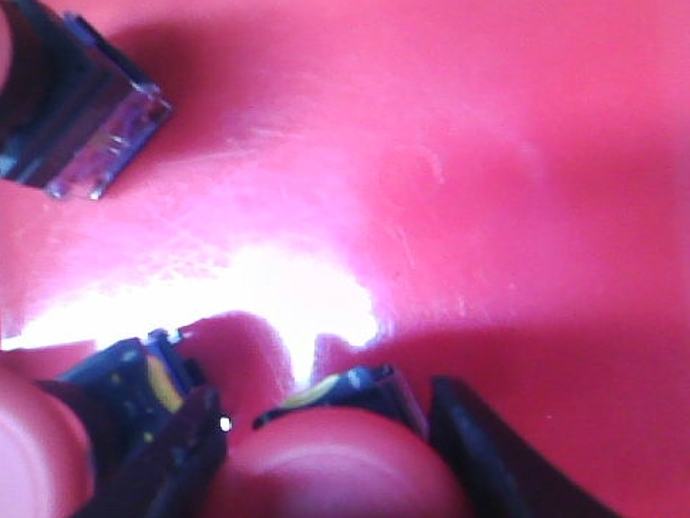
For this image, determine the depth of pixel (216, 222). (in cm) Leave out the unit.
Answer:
17.8
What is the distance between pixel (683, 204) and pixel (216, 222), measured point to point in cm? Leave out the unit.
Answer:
11.1
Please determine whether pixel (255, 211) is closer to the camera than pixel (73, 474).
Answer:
no
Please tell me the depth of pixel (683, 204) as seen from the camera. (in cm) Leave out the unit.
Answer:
16.6
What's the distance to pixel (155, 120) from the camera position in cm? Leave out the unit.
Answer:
17.5
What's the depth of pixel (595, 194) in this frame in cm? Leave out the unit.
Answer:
16.8
